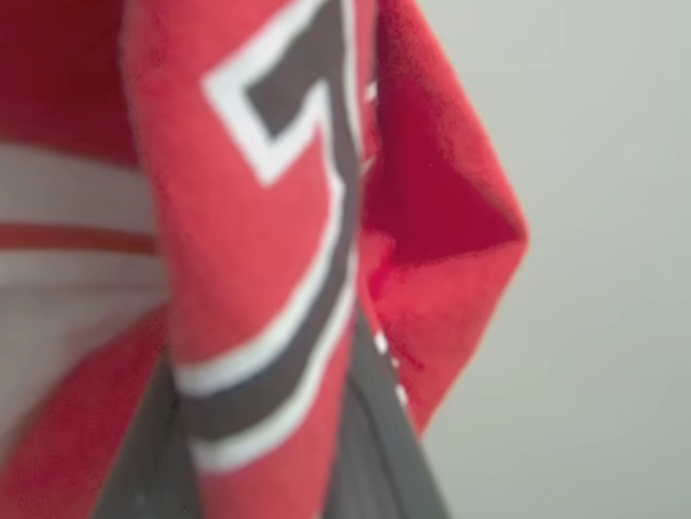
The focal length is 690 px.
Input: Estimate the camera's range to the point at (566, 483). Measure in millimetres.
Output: about 632 millimetres
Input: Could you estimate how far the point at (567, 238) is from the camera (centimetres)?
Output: about 55.3 centimetres
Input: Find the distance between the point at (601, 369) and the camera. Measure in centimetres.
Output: about 58.2 centimetres
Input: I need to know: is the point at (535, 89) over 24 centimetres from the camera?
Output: yes
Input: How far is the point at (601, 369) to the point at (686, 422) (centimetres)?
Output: about 7.3 centimetres
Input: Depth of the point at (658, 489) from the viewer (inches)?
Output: about 23.7 inches
